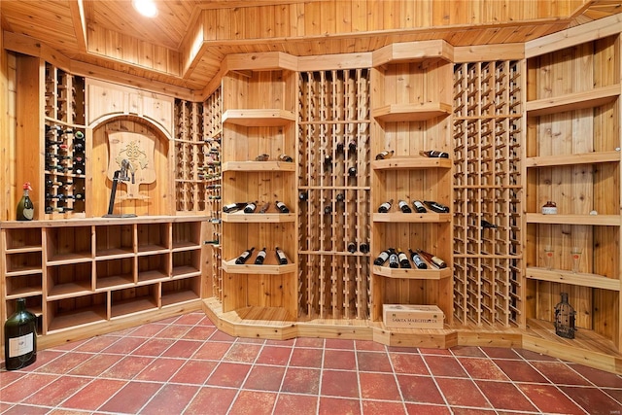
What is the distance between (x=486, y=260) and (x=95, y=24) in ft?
14.1

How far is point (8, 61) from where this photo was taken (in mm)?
2287

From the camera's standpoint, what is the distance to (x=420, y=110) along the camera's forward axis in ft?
7.84

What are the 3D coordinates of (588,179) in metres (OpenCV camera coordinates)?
(2.39, -0.24, 2.38)

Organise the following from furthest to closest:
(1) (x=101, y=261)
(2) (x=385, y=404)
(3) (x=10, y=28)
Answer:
1. (1) (x=101, y=261)
2. (3) (x=10, y=28)
3. (2) (x=385, y=404)

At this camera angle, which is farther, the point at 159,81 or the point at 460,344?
the point at 159,81

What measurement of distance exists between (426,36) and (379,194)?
140 centimetres

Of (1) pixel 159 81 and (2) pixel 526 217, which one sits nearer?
(2) pixel 526 217

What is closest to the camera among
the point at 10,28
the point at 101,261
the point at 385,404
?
the point at 385,404

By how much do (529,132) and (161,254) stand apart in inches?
156

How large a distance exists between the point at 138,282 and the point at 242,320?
3.66ft

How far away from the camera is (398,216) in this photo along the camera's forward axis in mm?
2418

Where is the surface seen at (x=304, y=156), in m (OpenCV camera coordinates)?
(-0.06, -0.51, 2.79)

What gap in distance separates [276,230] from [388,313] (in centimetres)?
131

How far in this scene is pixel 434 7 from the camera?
2229mm

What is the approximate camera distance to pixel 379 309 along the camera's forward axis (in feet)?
8.64

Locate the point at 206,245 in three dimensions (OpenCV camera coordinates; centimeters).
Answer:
(-121, 44, 322)

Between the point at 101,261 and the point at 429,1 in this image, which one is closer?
the point at 429,1

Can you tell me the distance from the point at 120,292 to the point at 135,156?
1497 millimetres

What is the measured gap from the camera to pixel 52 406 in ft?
5.35

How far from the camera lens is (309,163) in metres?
2.63

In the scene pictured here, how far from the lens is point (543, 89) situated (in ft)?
8.29

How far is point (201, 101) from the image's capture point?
340cm
